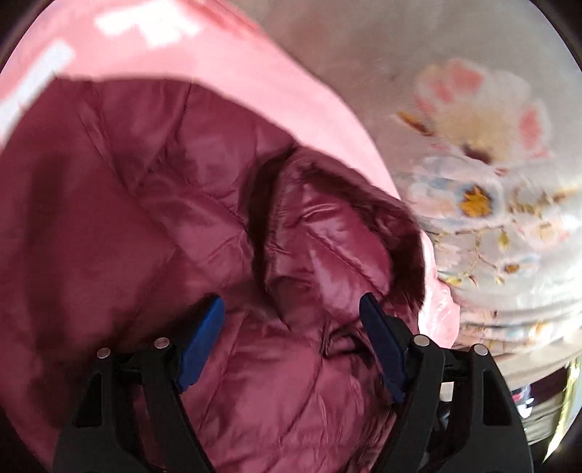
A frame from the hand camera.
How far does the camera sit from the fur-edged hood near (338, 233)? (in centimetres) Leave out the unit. 19.5
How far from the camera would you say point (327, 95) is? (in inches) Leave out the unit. 9.3
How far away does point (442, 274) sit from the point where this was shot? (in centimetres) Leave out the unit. 52.1
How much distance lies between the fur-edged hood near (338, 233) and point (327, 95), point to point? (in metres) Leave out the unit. 0.177
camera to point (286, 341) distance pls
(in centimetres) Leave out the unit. 13.9
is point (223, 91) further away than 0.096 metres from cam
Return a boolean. true
